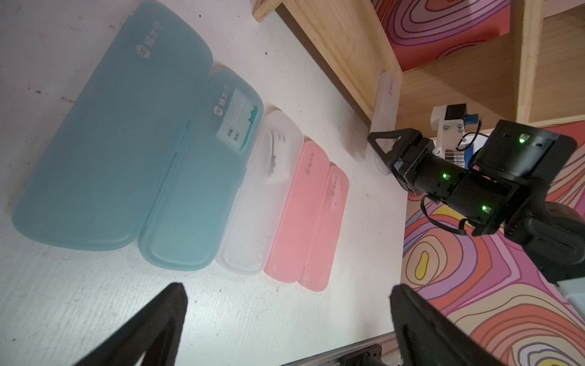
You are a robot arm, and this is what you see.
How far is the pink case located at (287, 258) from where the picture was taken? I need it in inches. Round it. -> 12 inches
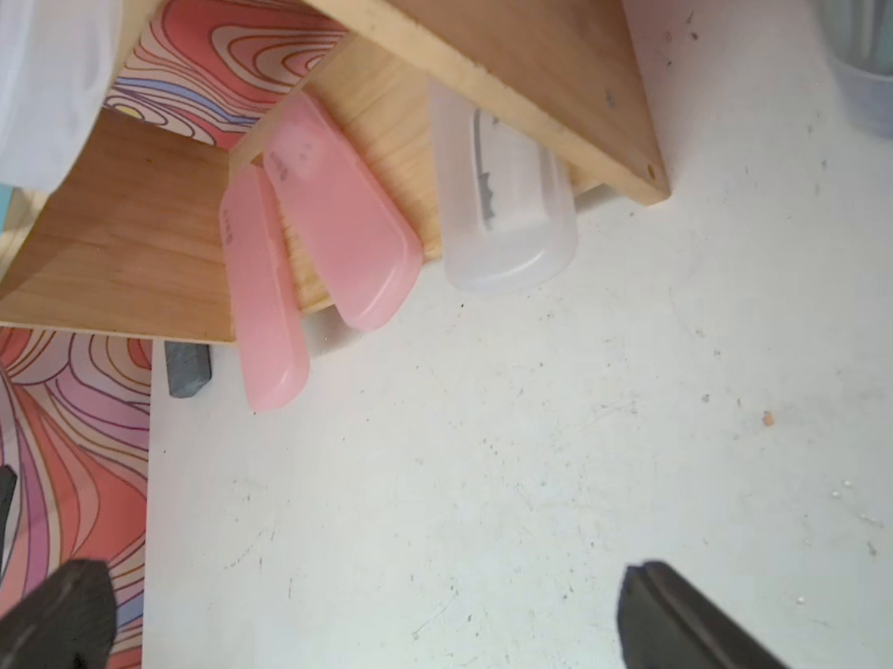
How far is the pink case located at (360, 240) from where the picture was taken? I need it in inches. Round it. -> 15 inches
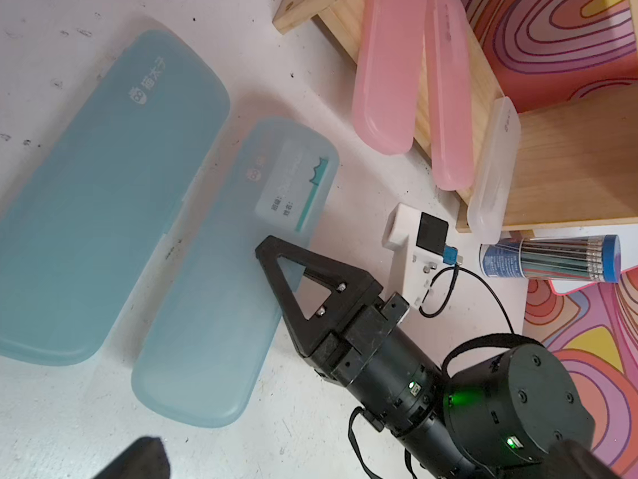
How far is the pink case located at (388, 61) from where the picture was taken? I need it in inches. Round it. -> 14 inches
